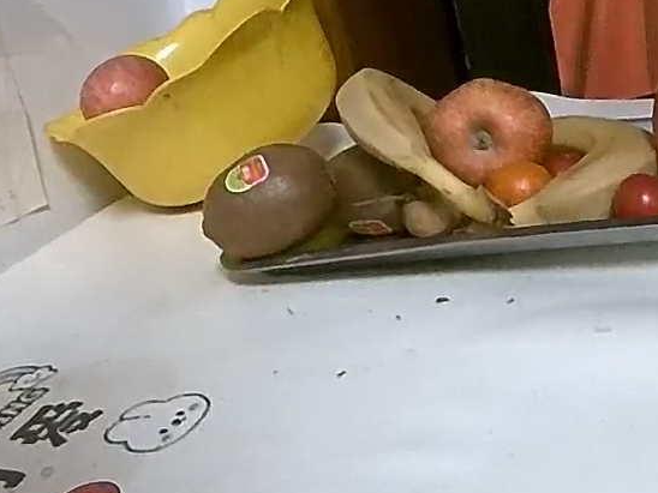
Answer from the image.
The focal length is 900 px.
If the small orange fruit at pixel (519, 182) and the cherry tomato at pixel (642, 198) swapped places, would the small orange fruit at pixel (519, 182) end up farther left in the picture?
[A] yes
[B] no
B
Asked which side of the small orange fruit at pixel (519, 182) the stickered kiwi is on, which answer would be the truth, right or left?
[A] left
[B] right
A
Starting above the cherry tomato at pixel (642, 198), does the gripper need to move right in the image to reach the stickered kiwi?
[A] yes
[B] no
B
